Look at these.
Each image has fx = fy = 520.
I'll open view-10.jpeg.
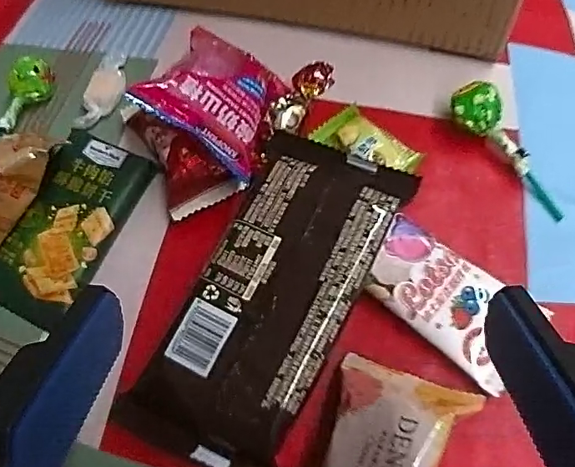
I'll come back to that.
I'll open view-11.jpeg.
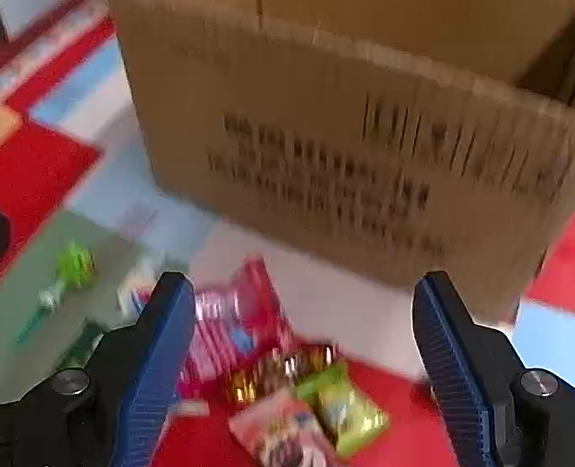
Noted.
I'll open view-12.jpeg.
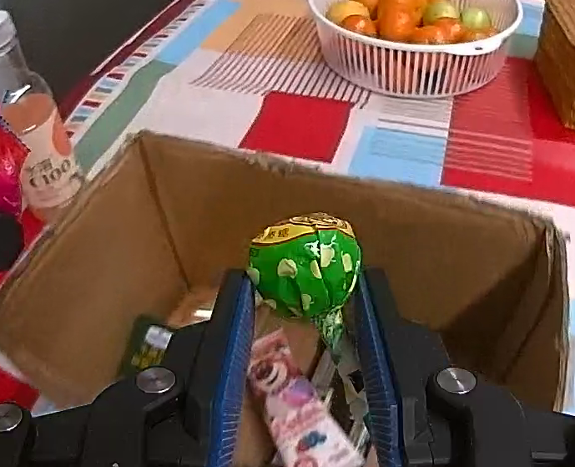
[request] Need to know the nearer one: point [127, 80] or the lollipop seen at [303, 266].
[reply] The lollipop seen at [303, 266]
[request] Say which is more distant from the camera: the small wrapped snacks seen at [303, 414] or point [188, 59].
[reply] Point [188, 59]
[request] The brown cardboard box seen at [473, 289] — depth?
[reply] 26.5 cm
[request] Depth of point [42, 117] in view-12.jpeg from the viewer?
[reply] 37.5 cm
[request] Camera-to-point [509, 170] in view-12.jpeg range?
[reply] 44.2 cm
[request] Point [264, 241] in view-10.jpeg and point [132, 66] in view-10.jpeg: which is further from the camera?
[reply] Point [132, 66] in view-10.jpeg
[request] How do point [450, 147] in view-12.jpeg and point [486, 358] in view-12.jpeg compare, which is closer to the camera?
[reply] Point [486, 358] in view-12.jpeg
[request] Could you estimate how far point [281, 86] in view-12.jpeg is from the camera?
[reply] 55.5 cm
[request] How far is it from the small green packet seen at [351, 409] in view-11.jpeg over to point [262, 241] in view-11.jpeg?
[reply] 11.8 cm
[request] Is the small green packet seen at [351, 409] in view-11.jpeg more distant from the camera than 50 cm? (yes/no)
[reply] No
